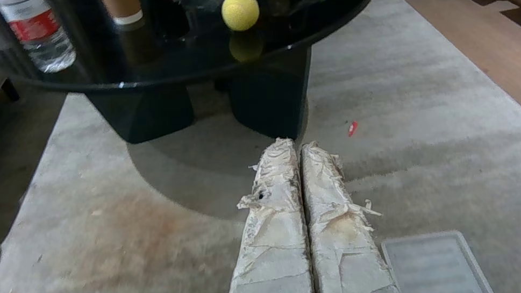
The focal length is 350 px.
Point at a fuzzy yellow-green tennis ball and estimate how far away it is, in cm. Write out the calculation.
Position in the image: (238, 7)
Endpoints: (221, 10), (258, 10)
Span in pixels = 258 − 221 = 37 px
True span ≈ 6.5 cm
Depth = focal length × true span ÷ span in pixels = 350 × 6.5 ÷ 37 = 61.5 cm
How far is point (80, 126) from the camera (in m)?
1.211
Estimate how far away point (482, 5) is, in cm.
147.8
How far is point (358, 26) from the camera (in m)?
1.473
